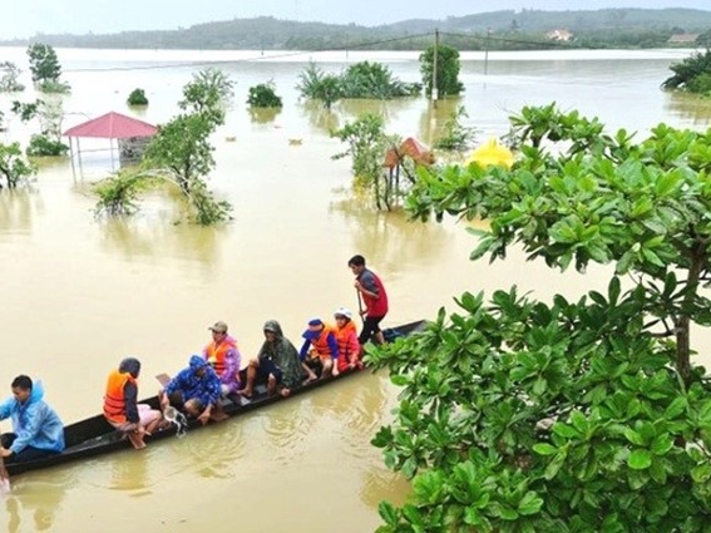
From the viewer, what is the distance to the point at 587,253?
250cm

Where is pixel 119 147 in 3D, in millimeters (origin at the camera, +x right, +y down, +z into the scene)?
(-5975, -3019, 18750)

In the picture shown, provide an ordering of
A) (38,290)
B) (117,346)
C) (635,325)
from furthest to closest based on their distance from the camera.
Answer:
1. (38,290)
2. (117,346)
3. (635,325)

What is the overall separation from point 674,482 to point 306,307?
699 centimetres

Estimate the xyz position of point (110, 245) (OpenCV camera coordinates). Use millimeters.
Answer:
(-3931, -343, 11891)

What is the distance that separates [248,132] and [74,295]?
16019 mm

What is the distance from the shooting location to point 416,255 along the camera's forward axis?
1177 centimetres

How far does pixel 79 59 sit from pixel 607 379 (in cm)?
8496

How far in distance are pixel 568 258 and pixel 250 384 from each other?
4.93 m

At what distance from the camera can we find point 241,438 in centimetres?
657

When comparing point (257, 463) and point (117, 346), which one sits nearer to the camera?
point (257, 463)

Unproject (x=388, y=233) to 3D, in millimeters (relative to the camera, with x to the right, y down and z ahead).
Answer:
(564, -565, 12894)

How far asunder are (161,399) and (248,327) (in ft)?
8.16

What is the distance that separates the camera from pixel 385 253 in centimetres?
1186

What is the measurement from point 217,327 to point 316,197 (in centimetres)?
875

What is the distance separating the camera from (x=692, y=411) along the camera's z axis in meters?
2.69

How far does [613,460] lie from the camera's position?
2546 millimetres

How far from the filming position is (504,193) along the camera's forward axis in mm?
2985

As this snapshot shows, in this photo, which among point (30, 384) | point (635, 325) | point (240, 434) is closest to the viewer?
point (635, 325)

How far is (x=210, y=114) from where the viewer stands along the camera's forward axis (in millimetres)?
15741

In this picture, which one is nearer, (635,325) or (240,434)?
(635,325)

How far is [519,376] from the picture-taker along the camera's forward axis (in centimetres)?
293

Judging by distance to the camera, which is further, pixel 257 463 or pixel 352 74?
pixel 352 74
